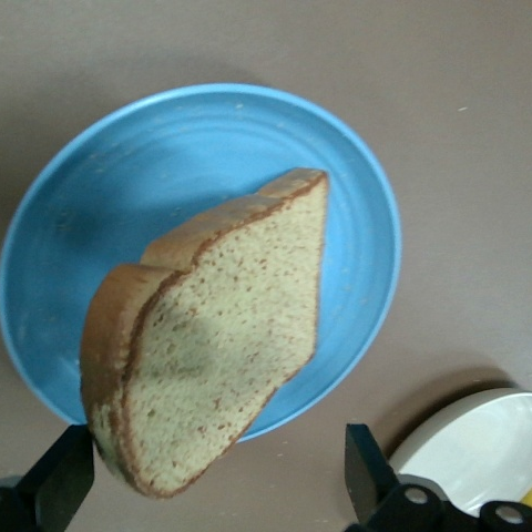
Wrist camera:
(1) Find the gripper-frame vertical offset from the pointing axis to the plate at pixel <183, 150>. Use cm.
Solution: 11.4 centimeters up.
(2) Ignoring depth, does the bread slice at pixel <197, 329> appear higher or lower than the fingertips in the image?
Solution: Higher.
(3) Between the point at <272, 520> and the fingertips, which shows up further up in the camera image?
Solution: The fingertips.
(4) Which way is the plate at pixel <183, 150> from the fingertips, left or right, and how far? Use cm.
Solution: 1.9 centimeters to the left.
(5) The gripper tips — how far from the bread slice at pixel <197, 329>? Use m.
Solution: 0.043 meters.
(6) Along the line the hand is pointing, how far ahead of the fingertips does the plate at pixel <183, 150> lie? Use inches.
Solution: 1.6 inches.
